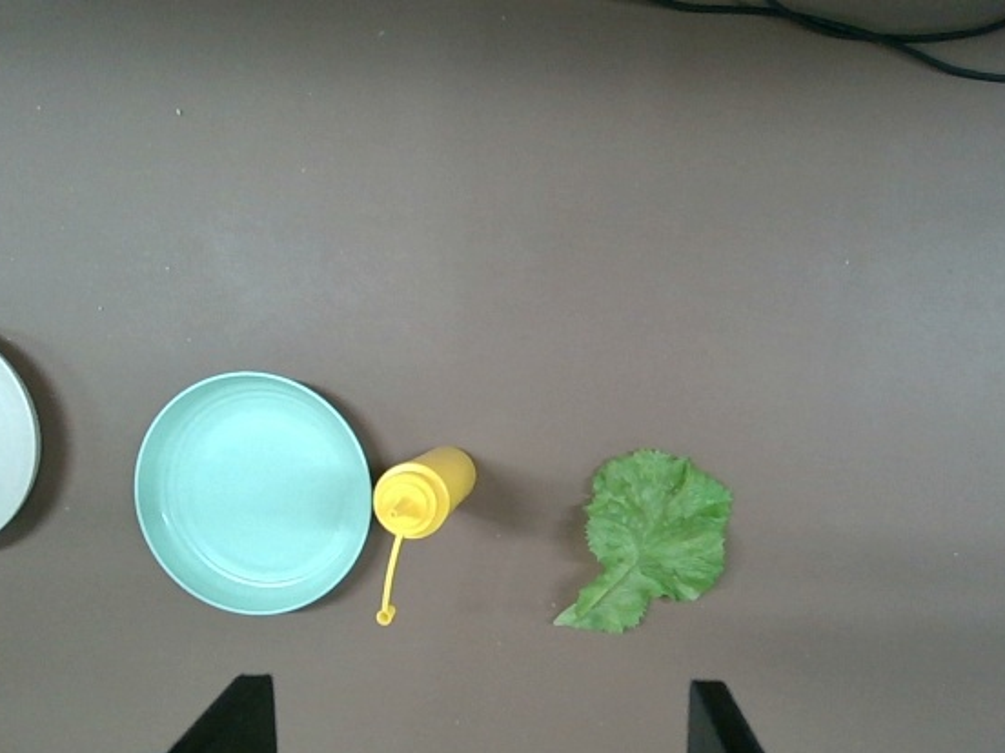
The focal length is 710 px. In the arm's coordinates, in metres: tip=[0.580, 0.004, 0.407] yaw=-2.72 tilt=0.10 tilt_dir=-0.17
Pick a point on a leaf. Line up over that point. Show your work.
Leaf: pixel (658, 510)
Going straight down, the gripper lands at: (558, 482)
Error right in the image ≈ 0.079 m
Error up in the image ≈ -0.020 m
Image right, in the arm's axes = (cos(yaw), sin(yaw)) = (cos(-2.72), sin(-2.72)) = (-0.912, -0.409)
Image up, in the arm's axes = (-sin(yaw), cos(yaw)) = (0.409, -0.912)
Move = error right · image right + error up · image up = 0.079 · (-0.912, -0.409) + (-0.020) · (0.409, -0.912) = (-0.080, -0.014) m
Target = tip + move = (0.580, 0.004) + (-0.080, -0.014) = (0.500, -0.010) m
Distance to move = √((-0.080)² + (-0.014)²) = 0.081 m
Lined up already (within 0.02 m)? 0.081 ≥ 0.02, so no
